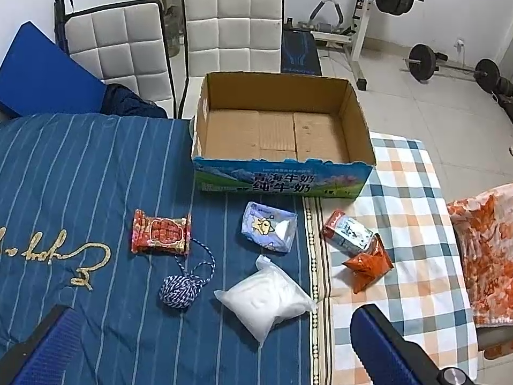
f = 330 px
To push the red snack pack off the nearer of the photo's left and right edges, which side of it do I poke, left or right? Format: JSON -> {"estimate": "right"}
If the robot exchanged the positions of the orange packet located at x=367, y=268 and the red snack pack, would the red snack pack appear on the right or left of the orange packet located at x=367, y=268? Format: JSON -> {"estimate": "right"}
If the orange packet located at x=367, y=268 slides left in the image, does the sideways gap between it and the pale blue pouch get smaller? Format: JSON -> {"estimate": "yes"}
